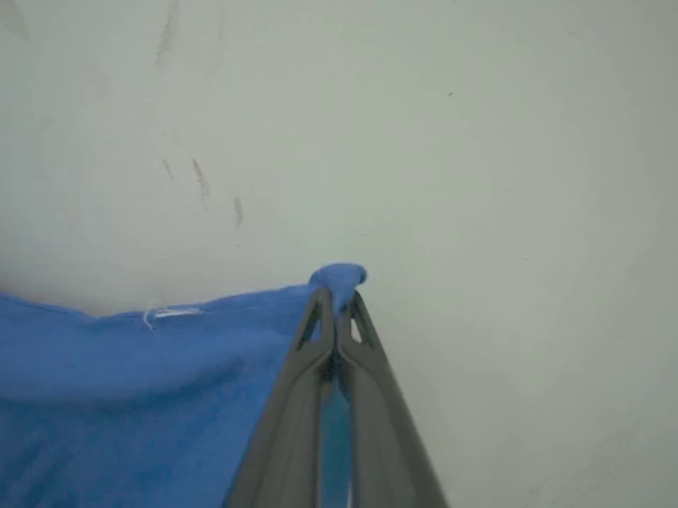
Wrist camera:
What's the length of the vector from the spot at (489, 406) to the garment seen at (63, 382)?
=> 23.0 cm
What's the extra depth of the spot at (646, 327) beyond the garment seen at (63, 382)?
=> 3.4 cm
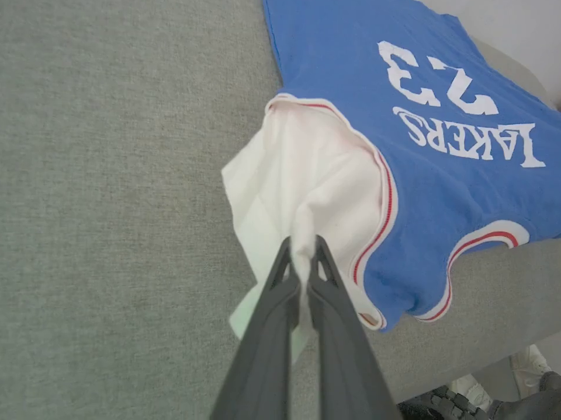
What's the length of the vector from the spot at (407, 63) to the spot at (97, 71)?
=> 24.8 cm
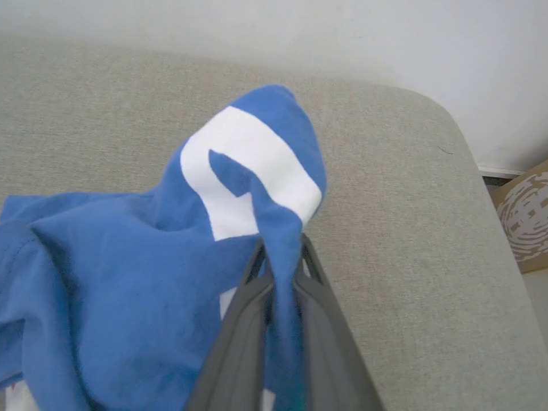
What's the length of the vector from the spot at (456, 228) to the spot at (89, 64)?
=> 41.2 cm
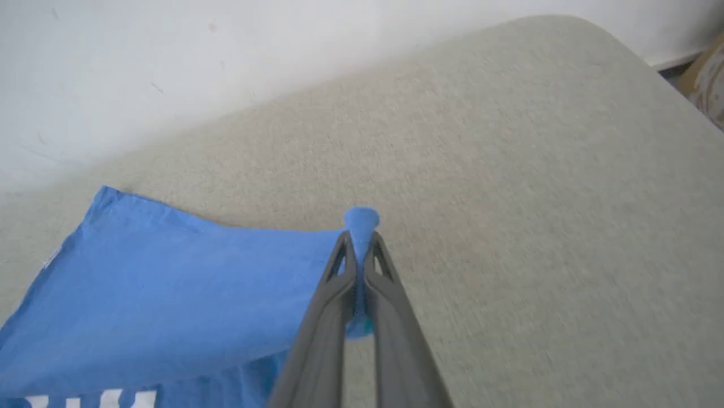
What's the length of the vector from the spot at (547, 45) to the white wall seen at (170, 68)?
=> 48.1 cm
